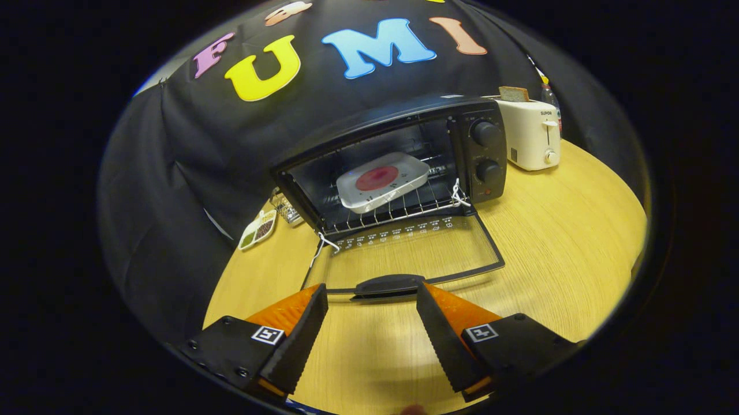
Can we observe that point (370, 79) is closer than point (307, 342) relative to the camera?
No

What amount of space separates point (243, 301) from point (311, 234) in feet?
0.820

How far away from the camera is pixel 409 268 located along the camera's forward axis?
0.240m

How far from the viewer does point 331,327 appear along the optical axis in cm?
20.5

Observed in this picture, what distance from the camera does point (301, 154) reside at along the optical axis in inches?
8.85

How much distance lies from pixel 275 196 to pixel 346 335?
1.276 ft

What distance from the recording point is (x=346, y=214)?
326 millimetres

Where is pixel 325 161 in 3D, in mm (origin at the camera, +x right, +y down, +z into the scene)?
(-110, -139, 399)

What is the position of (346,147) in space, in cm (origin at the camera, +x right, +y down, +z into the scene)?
(-3.4, -9.6, 21.8)

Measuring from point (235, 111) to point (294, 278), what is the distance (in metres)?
0.752

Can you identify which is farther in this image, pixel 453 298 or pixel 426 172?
pixel 426 172

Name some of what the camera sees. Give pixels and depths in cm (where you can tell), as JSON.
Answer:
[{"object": "door handle", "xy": [388, 285], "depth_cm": 18.7}, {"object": "toaster oven", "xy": [479, 154], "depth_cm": 20.6}, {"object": "table", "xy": [577, 230]}, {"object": "wire rack", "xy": [398, 213]}]

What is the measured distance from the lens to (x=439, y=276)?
0.693 feet

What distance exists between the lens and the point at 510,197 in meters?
0.260

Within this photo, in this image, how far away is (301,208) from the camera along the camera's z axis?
28.6 cm

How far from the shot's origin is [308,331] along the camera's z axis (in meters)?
0.086

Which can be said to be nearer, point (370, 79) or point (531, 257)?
point (531, 257)

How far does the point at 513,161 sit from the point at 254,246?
704 mm
